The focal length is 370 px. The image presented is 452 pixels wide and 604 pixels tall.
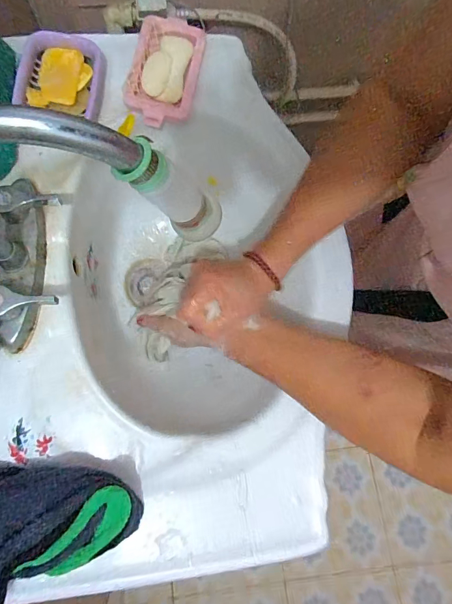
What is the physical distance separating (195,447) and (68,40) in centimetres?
47.9

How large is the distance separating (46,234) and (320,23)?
64.7 cm

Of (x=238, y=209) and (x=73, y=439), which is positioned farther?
(x=238, y=209)

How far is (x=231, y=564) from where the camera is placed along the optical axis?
0.362m

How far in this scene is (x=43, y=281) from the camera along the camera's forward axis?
1.200 feet

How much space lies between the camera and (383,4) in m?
0.656

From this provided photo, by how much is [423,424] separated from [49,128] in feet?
1.000

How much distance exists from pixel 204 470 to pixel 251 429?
0.199 ft

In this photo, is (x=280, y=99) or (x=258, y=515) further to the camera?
(x=280, y=99)

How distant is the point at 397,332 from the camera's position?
54.6 cm

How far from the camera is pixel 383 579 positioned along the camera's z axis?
3.776ft

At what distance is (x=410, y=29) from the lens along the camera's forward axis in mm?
701

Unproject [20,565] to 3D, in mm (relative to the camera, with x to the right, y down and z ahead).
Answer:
(-164, 204, 299)

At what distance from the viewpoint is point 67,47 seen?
1.298ft

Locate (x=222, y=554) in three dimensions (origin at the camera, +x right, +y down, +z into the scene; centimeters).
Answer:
(-0.7, 22.2, 36.0)

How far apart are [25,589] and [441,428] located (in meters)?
0.356

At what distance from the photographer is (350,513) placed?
3.700 ft

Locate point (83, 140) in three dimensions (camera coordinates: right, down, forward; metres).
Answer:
(-0.075, -0.084, 0.177)

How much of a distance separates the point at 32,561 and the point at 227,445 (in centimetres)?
18.9

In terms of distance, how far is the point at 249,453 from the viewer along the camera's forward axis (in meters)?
0.393

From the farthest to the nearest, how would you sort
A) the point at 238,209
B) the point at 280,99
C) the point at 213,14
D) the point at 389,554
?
the point at 389,554, the point at 280,99, the point at 213,14, the point at 238,209

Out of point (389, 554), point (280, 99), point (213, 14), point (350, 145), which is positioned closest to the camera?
point (350, 145)

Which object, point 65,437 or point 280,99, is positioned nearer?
point 65,437
